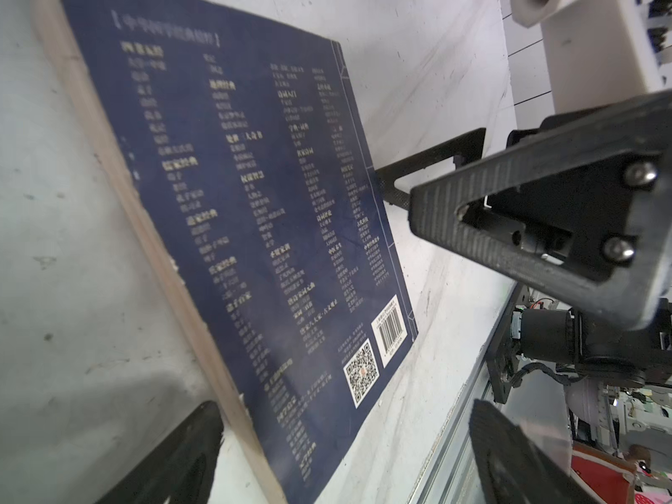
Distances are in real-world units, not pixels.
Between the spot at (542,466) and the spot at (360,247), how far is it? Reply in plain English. It's about 10.7 cm.
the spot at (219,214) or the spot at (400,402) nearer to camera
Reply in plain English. The spot at (219,214) is in front.
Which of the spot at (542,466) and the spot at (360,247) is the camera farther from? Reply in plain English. The spot at (360,247) is deeper.
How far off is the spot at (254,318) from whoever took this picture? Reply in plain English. 10.2 cm.
